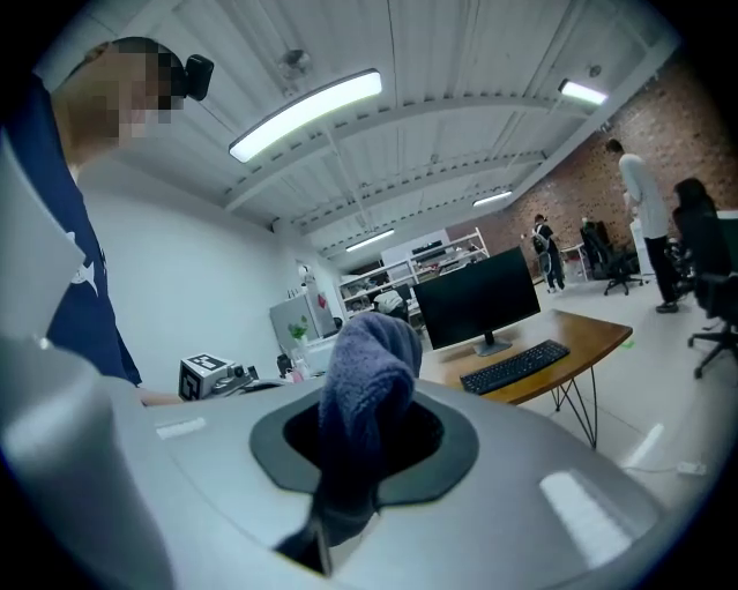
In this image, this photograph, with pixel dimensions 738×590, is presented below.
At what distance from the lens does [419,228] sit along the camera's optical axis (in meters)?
4.314

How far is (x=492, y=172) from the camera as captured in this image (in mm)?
2867

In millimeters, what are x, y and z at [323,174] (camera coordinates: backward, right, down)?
(-1980, -598, -1583)

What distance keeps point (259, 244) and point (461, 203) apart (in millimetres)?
4757

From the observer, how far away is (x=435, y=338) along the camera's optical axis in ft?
2.857

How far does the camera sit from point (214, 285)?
1310 mm

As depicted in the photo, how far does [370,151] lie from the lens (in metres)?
1.804

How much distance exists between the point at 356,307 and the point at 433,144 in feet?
12.163

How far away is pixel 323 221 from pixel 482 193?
13.924ft

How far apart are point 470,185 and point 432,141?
7.146 ft

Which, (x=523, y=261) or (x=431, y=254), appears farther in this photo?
(x=431, y=254)

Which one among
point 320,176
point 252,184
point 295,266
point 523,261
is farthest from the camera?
point 295,266

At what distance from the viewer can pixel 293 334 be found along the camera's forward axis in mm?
1333

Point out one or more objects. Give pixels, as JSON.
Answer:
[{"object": "cloth", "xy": [366, 386]}]

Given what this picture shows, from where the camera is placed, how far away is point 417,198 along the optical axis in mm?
3364

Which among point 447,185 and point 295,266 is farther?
point 447,185

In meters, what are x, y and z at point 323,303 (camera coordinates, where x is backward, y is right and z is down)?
(-2.123, -0.560, 0.102)

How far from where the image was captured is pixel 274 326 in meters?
1.881
